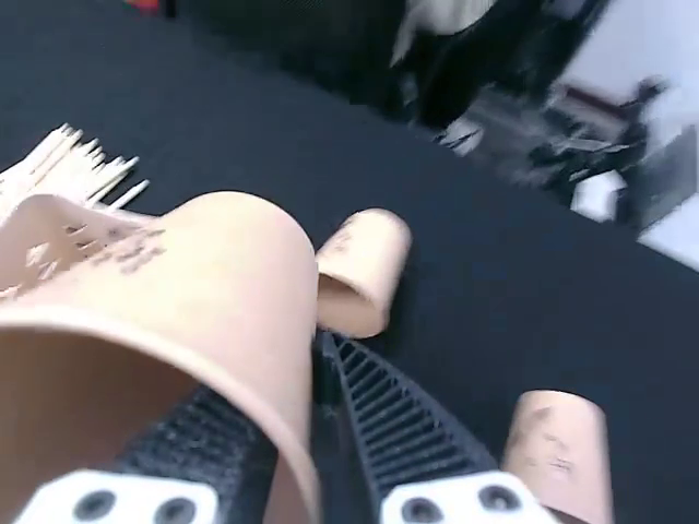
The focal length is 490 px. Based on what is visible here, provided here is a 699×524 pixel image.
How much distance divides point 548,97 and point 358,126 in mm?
1808

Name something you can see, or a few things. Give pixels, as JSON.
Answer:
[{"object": "cup", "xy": [187, 284]}]

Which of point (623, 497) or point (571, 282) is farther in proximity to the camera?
point (571, 282)

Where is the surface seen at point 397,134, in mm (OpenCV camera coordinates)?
(59, -132, 544)

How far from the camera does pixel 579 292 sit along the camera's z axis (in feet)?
1.609

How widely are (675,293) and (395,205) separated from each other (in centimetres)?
30.9

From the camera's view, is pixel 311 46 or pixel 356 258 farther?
pixel 311 46

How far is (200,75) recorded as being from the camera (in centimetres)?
52.3

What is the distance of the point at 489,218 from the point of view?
512 millimetres

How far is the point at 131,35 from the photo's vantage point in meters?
0.529

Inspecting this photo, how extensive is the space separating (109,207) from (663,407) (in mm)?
521

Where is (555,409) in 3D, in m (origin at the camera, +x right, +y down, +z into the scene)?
(0.160, 0.117, 0.377)

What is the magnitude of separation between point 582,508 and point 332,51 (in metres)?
0.664

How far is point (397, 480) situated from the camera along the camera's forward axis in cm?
8.2

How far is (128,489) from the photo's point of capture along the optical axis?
0.241 ft

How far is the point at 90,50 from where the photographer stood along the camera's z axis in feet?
1.659

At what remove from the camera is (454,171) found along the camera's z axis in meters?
0.534

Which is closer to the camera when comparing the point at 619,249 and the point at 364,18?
the point at 619,249
